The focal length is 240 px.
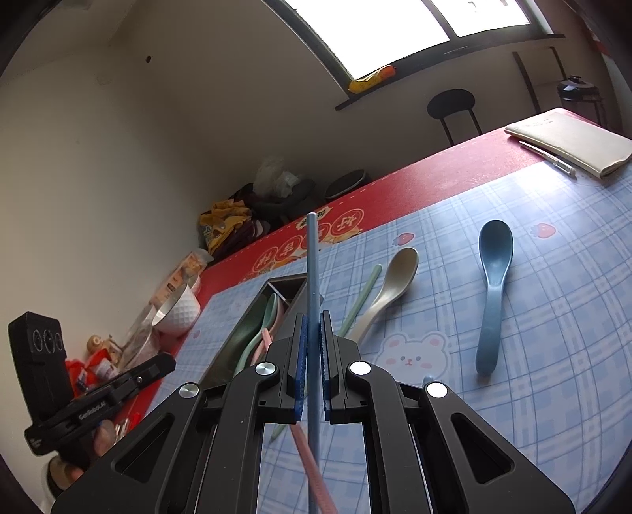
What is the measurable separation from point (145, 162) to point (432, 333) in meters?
1.30

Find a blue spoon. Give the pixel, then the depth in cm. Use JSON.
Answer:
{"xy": [491, 284], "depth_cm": 15.5}

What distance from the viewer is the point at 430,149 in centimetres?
100.1

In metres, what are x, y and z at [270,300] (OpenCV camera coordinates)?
(-0.056, 0.051, 0.334)

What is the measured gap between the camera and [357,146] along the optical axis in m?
1.10

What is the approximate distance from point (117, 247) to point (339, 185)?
3.445ft

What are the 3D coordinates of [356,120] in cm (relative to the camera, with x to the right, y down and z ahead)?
(21.6, -68.9, 102.6)

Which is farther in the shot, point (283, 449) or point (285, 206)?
point (285, 206)

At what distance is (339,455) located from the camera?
5.63 inches

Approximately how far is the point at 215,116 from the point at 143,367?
1.42 meters

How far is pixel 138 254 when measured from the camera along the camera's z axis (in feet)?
2.70

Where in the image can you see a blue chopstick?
(312,276)

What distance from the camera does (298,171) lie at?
49.77 inches

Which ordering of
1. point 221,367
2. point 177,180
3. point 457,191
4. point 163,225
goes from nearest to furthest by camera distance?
point 221,367
point 457,191
point 163,225
point 177,180

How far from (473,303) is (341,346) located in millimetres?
148

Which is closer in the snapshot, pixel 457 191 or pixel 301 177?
pixel 457 191

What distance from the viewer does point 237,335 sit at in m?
0.30

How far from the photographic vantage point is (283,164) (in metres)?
1.13

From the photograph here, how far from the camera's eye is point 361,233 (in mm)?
384

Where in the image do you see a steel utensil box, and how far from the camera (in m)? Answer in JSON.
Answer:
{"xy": [253, 312], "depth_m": 0.328}
